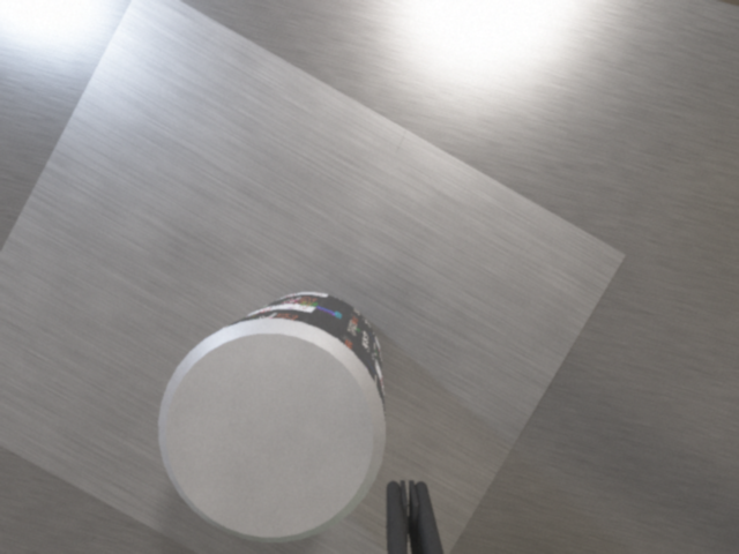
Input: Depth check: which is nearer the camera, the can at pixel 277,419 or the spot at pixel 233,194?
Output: The can at pixel 277,419.
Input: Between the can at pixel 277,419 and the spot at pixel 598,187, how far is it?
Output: About 20.3 cm.
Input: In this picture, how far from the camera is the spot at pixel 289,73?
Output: About 26.8 cm.
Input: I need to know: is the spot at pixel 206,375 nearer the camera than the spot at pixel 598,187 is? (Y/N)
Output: Y.
